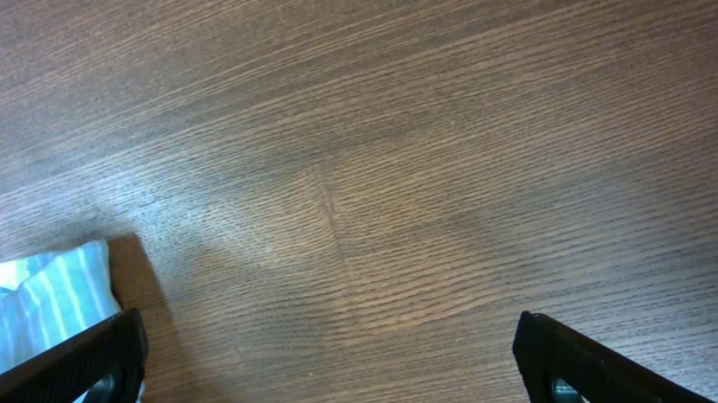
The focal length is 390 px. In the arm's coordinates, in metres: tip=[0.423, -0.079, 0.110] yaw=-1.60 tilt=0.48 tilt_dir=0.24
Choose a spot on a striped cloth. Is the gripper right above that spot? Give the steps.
Striped cloth: at (38, 296)
Where the gripper would land: (369, 258)
Error right in the picture ≈ -0.213 m
Error up in the picture ≈ -0.031 m
Picture right, in the arm's axes = (cos(yaw), sin(yaw)) = (cos(-1.60), sin(-1.60)) = (-0.029, -1.000)
Picture up, in the arm's axes = (-sin(yaw), cos(yaw)) = (1.000, -0.029)
Move = error right × picture right + error up × picture up = -0.213 × (-0.029, -1.000) + (-0.031) × (1.000, -0.029) = (-0.025, 0.214) m
Goal = tip + move = (0.423, -0.079) + (-0.025, 0.214) = (0.398, 0.135) m
Length of the move = √((-0.025)² + 0.214²) = 0.215 m
Lined up (within 0.02 m)? 0.215 ≥ 0.02, so no
